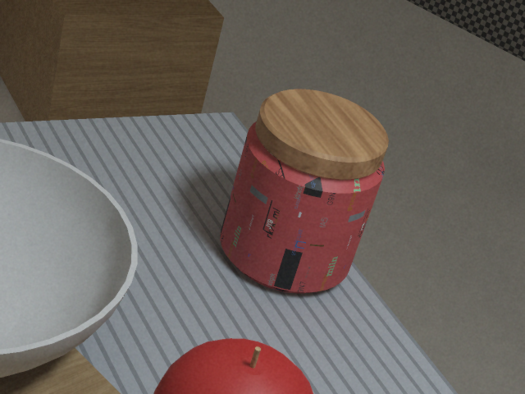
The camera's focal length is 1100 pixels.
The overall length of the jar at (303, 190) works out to 11.7 cm.
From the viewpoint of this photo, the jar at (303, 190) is 59.0 cm away.
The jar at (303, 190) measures 7.8 cm across.
